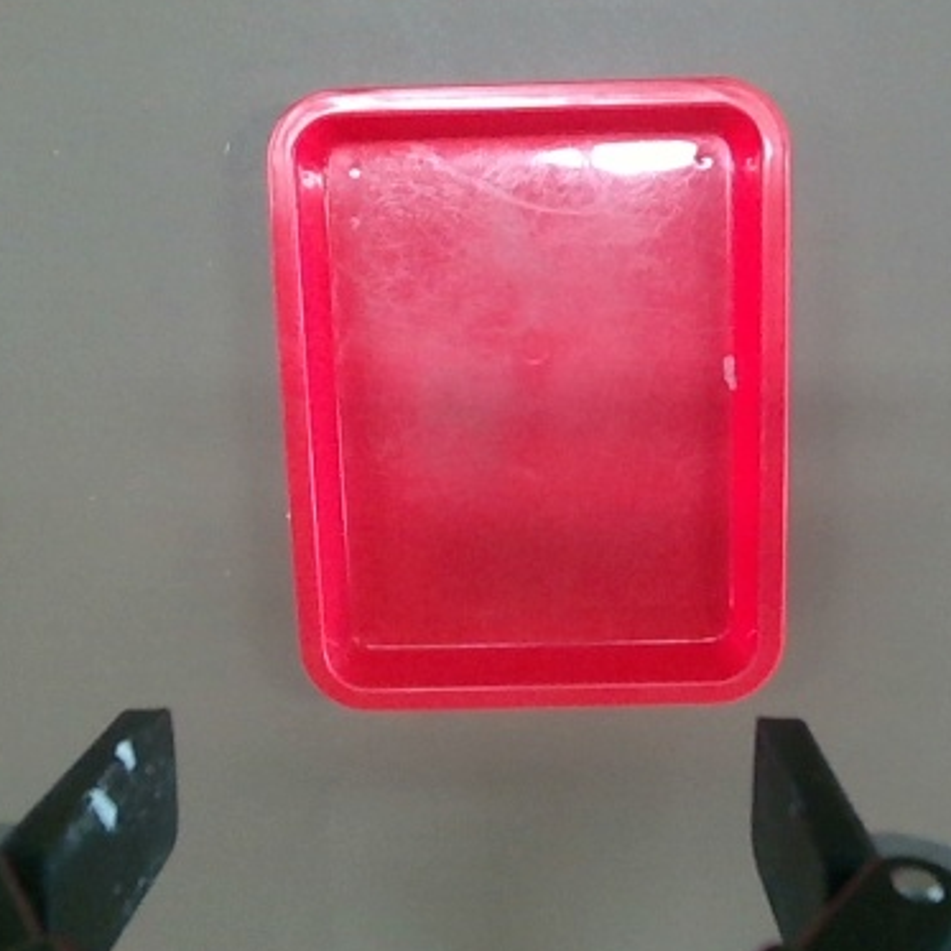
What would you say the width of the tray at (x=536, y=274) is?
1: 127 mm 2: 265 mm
2
